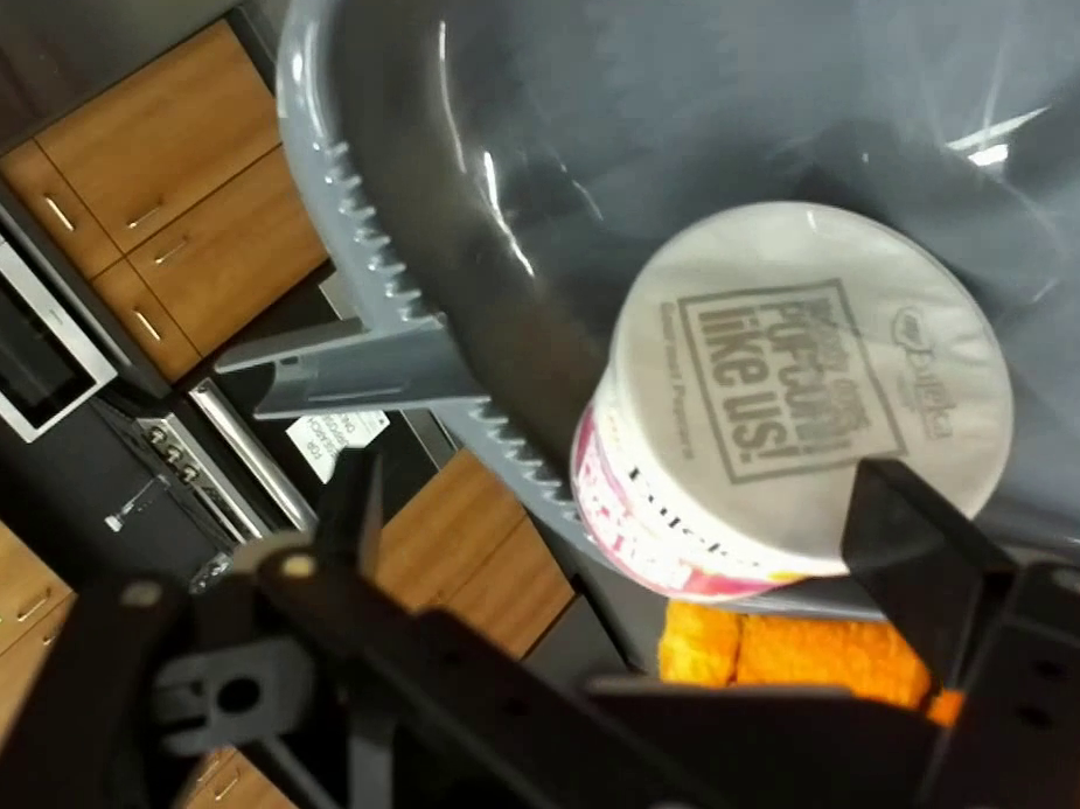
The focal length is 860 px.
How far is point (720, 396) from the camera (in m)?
0.17
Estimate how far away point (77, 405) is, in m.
2.14
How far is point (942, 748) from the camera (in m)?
0.08
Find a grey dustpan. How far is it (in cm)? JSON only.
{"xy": [702, 98], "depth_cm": 21.8}
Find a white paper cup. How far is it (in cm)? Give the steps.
Pixel: (820, 354)
Edges: (740, 208), (823, 576)
Span in pixels = √((823 - 740)² + (576 - 208)²) = 377 px
Real span ≈ 8.2 cm
Depth = focal length × real span / span in pixels = 860 × 8.2 / 377 = 18.7 cm
